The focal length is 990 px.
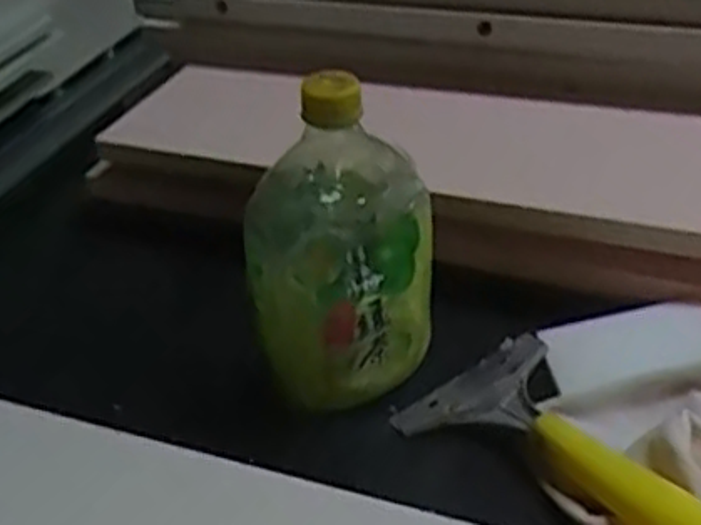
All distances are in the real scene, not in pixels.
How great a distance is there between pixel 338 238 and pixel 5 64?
1.43 meters

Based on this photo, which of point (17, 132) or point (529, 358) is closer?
point (529, 358)

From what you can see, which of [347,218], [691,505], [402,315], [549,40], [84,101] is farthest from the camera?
[84,101]

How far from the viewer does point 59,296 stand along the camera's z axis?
70.1cm

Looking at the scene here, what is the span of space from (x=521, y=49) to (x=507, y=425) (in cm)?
32.0

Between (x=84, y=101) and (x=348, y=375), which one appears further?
(x=84, y=101)

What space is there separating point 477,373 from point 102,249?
0.29 meters

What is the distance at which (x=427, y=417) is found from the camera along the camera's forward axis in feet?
1.83

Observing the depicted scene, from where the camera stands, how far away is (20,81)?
183.5cm

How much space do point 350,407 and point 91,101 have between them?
1732 millimetres

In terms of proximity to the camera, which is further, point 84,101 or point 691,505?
point 84,101

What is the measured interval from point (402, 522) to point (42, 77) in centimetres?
167.0

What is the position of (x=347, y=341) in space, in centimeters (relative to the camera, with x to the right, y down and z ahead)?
(-0.2, 4.4, 54.4)

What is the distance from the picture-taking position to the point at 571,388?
0.55 m

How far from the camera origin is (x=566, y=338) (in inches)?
22.88

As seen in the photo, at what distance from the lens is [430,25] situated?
2.338ft

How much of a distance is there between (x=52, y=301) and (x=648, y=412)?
40.7 centimetres

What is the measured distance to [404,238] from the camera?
1.777 feet

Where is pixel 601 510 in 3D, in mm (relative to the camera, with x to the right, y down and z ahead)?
(121, 120, 476)

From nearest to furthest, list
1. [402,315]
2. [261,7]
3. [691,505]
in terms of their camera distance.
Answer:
[691,505] → [402,315] → [261,7]

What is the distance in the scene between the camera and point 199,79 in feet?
2.66

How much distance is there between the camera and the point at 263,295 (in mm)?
538

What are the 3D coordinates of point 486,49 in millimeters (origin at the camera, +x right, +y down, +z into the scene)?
(101, -158, 733)
